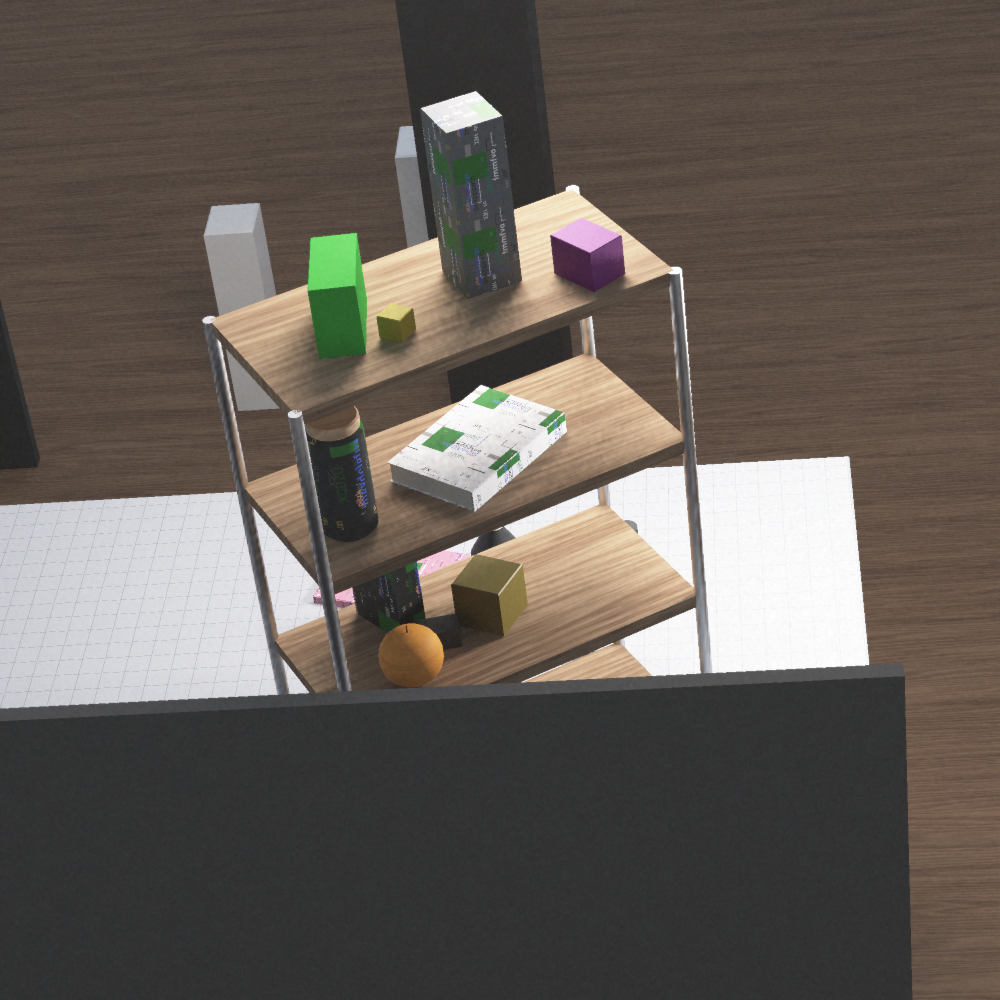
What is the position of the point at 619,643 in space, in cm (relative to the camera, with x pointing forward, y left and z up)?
(353.0, -15.6, -18.7)

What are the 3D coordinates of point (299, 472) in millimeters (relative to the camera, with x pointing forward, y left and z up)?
(2858, 212, 29)

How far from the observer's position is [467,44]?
16.510ft

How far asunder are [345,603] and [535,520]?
0.309m

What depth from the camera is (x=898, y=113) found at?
6.605 metres

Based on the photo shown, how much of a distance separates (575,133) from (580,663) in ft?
11.090

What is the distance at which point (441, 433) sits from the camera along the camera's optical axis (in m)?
3.117

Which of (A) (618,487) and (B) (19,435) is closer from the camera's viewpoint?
(A) (618,487)

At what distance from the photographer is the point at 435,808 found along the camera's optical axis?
2821mm

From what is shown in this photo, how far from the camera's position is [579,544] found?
3.340 m

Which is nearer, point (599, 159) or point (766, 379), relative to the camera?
point (766, 379)

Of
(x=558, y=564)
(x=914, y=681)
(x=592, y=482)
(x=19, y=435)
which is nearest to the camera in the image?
(x=592, y=482)

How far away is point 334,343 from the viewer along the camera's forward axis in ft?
9.482

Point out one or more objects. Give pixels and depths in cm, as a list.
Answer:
- cube (396, 323): 289.6 cm

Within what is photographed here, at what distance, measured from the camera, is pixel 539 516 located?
381.0 cm

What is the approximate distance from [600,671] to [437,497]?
52.6 centimetres

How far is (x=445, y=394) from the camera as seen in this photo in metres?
5.807

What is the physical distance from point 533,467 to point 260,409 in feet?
9.181
